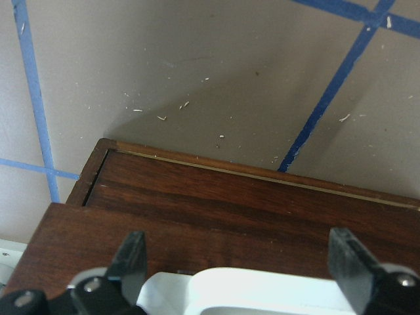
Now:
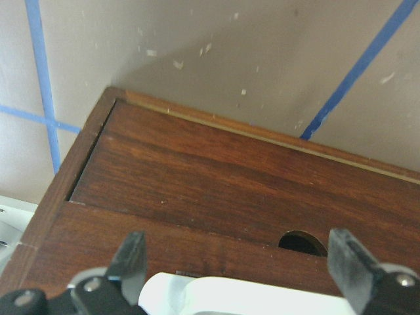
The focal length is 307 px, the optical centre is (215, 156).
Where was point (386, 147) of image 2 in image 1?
[357, 173]
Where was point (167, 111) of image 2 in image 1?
[154, 156]
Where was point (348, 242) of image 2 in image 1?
on the gripper
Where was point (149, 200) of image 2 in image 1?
hidden
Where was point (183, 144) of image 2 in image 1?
[170, 186]
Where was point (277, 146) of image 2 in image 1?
[256, 180]
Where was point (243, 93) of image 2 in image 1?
[221, 137]
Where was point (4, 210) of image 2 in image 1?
[7, 254]
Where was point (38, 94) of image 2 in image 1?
[38, 148]
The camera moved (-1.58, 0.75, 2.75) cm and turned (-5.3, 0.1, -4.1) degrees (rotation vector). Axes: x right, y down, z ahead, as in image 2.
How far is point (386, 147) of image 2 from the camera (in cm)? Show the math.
Match in image 1: (357, 173)
Lens distortion: small
Corrected for the turn = (357, 173) rotated by (5.3, -0.1, 4.1) degrees = (355, 155)
Parallax in x = 355 − 386 = -31 px
Pixels from centre = 355 − 215 = 140 px
Depth = (focal length × move right − pixels from centre × move ahead) / parallax = (307 × (-1.58) − 140 × 2.75) / (-31) = (-485.06 − 385) / (-31) = -870.06 / (-31) = 28.1 cm
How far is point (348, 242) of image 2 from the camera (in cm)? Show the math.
Match in image 1: it moves with the camera, so can't triangulate
Depth by eye ≈ 12.3 cm
